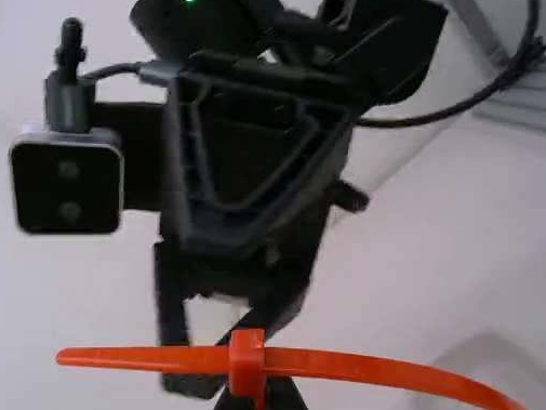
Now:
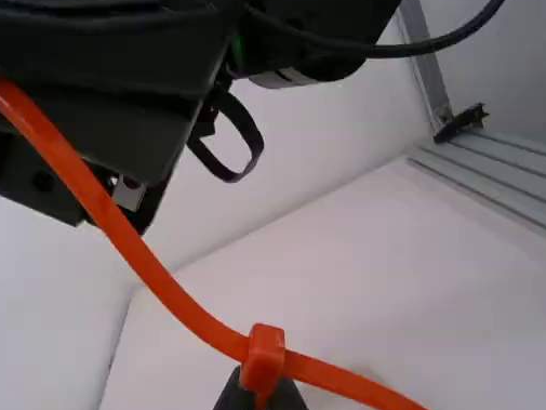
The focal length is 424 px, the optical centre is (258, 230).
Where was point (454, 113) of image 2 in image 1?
[510, 54]
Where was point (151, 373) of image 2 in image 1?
hidden
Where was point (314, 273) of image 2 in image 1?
[410, 252]
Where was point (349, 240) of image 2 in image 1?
[436, 212]
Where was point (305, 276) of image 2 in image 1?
[402, 257]
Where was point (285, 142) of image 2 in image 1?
hidden
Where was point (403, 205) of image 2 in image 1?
[482, 163]
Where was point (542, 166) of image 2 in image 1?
out of view
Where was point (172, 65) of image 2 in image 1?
moved
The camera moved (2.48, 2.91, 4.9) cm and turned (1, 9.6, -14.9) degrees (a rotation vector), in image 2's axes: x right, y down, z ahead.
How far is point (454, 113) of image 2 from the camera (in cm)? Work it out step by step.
In image 1: (510, 54)
Lens distortion: small
Without the rotation = (510, 54) rotated by (-1, -9.6, 14.9) degrees = (453, 133)
Disparity in y = 133 - 113 = 20 px
Pixels from centre = 133 - 230 = -97 px
Depth = (focal length · move down - pixels from centre · move ahead) / disparity = (424 · 2.91 - (-97) · 4.9) / 20 = (1233.84 - (-475.3)) / 20 = 1709.14 / 20 = 85.5 cm
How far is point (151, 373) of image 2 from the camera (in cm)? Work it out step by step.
In image 1: hidden, so can't triangulate
Depth ≈ 66.8 cm
